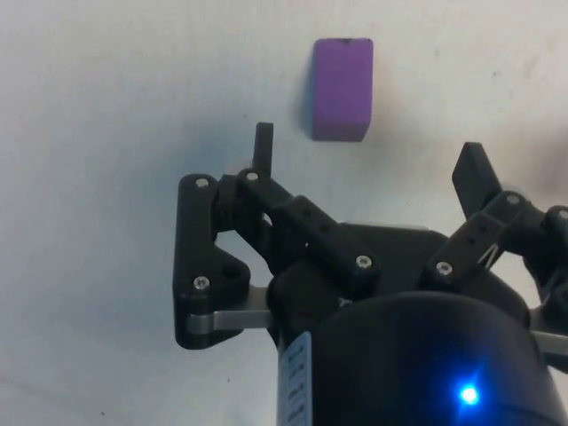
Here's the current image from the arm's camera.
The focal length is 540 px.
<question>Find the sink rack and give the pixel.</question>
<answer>No sink rack visible.</answer>
